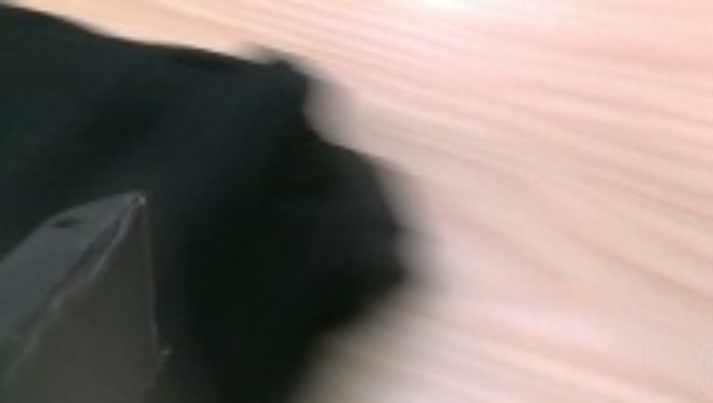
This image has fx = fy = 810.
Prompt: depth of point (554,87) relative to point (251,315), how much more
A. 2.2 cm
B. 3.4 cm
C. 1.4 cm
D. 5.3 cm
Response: B

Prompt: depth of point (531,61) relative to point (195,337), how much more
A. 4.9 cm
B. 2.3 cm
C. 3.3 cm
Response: A

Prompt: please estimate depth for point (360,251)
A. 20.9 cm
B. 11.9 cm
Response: A

